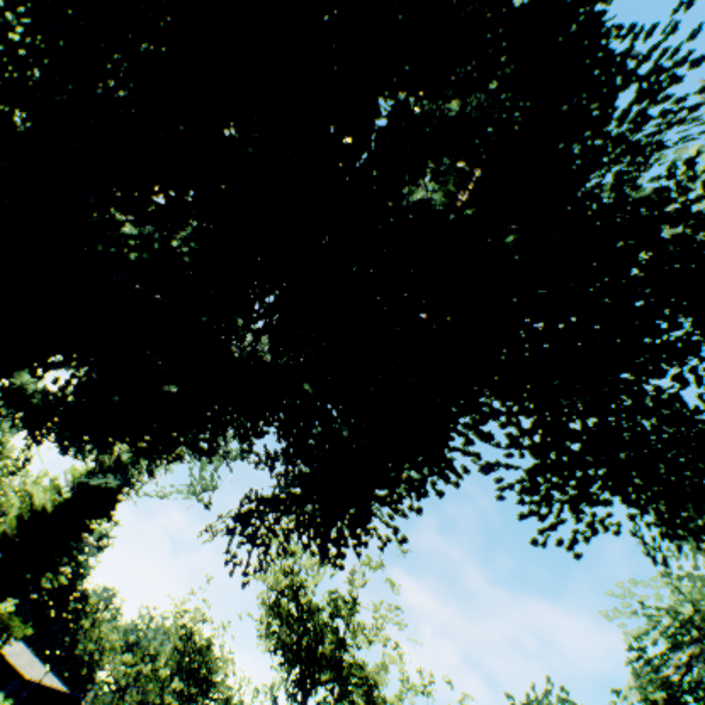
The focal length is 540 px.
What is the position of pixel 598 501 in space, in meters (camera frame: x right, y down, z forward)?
(5.65, 3.49, 13.81)

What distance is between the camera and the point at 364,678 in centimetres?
3398

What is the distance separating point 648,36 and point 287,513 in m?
17.2

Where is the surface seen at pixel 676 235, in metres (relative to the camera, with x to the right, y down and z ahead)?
(7.26, -2.72, 13.41)

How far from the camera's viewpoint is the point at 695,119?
573 inches

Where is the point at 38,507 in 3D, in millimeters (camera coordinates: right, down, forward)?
(-23190, 11300, 37550)

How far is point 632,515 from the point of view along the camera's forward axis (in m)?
13.5

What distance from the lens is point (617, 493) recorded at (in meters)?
13.1

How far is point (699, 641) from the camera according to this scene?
19.3m

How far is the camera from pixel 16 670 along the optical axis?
204 feet

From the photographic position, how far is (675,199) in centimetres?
1617

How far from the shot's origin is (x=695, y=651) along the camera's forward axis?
2137 centimetres

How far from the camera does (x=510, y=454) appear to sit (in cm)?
1503

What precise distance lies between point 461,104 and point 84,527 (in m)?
41.4
